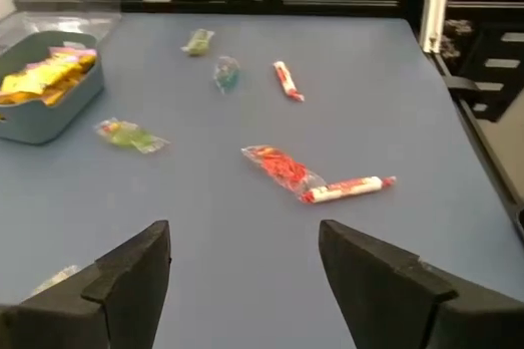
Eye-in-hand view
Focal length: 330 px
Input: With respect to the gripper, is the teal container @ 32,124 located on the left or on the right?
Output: left
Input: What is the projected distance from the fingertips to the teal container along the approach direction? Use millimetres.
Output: 232
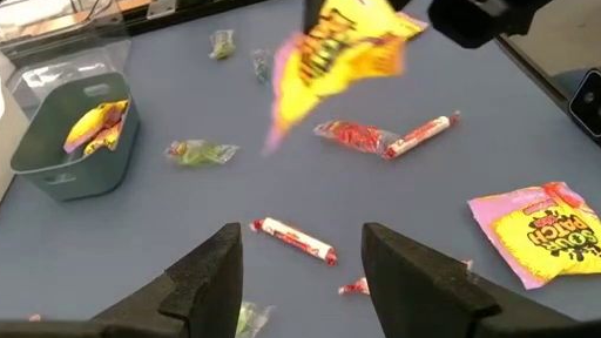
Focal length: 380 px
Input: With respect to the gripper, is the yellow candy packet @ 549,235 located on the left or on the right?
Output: right
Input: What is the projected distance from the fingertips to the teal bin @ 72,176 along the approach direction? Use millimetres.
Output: 253
